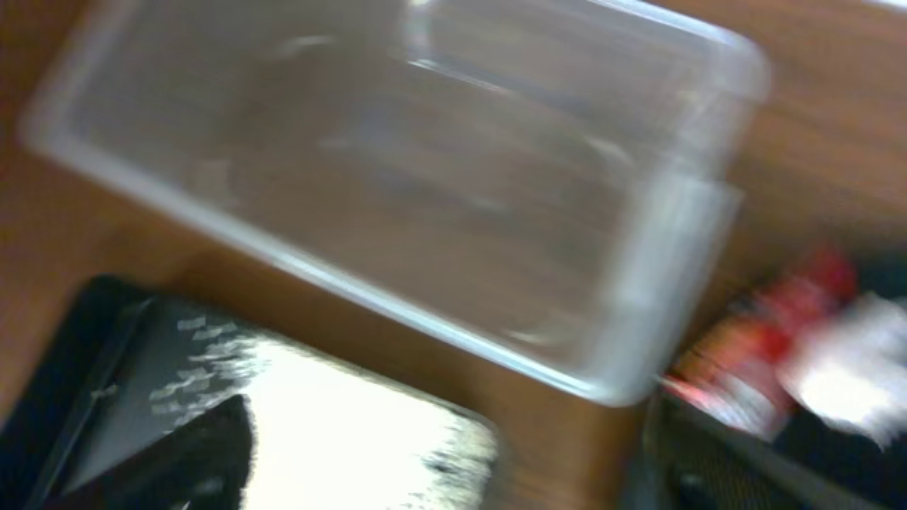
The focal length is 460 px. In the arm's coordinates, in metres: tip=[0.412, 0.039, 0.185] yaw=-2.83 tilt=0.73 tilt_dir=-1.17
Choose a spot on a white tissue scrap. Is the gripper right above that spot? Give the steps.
White tissue scrap: pixel (842, 374)
Going straight down, the gripper lands at: (476, 396)
Error right in the picture ~ 0.186 m
Error up in the picture ~ 0.014 m
Picture right, in the arm's axes = (cos(yaw), sin(yaw)) = (cos(-2.83), sin(-2.83)) = (-0.952, -0.307)
Picture up, in the arm's axes = (-sin(yaw), cos(yaw)) = (0.307, -0.952)
Move = error right * picture right + error up * picture up = 0.186 * (-0.952, -0.307) + 0.014 * (0.307, -0.952) = (-0.173, -0.070) m
Goal = tip + move = (0.412, 0.039) + (-0.173, -0.070) = (0.239, -0.031) m
Length of the move = sqrt((-0.173)**2 + (-0.070)**2) = 0.187 m
Lined up (within 0.02 m)? 0.187 >= 0.02, so no
